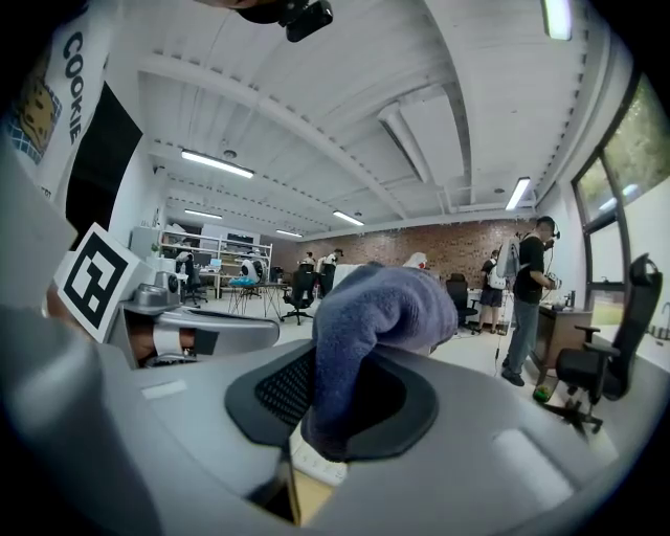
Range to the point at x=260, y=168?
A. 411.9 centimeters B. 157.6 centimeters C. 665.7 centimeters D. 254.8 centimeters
D. 254.8 centimeters
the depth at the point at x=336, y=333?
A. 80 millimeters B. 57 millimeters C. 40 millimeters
A. 80 millimeters
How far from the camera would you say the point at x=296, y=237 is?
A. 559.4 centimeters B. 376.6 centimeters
A. 559.4 centimeters
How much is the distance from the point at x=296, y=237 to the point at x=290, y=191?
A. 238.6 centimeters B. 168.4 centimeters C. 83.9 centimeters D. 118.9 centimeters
A. 238.6 centimeters
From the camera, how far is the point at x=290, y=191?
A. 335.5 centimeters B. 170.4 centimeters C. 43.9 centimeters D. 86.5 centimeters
A. 335.5 centimeters
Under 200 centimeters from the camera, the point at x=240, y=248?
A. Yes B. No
B. No
